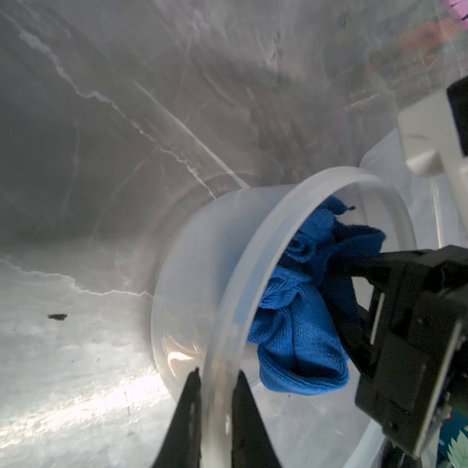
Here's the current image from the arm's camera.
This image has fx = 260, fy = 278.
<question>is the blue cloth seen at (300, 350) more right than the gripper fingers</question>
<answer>Yep.</answer>
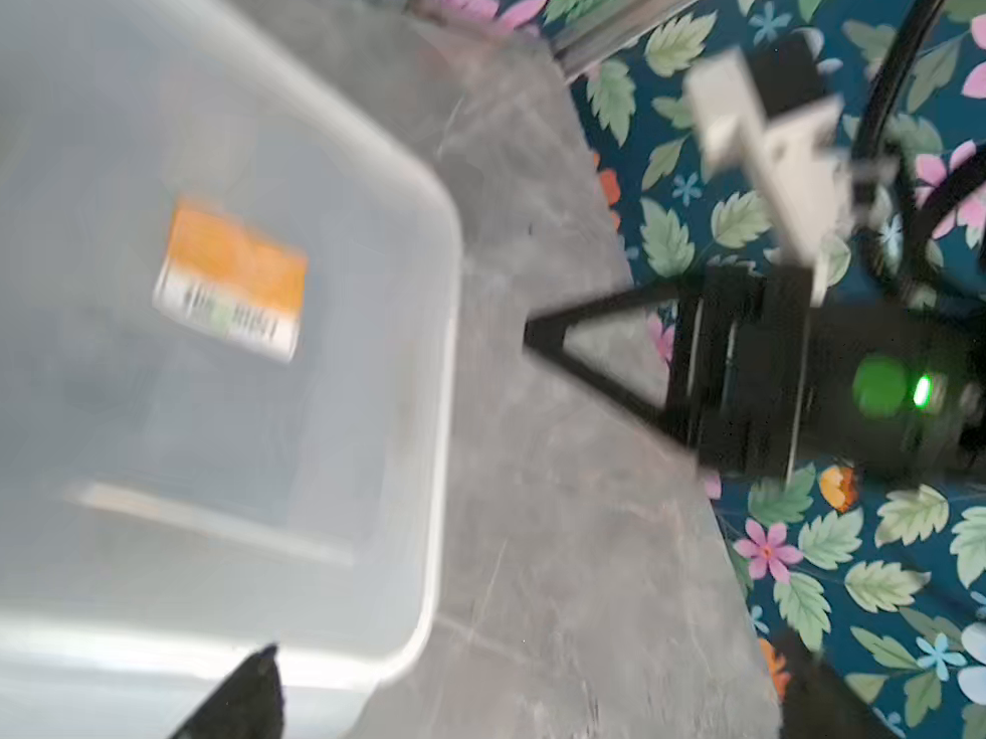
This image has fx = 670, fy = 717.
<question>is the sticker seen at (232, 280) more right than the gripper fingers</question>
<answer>Nope.</answer>
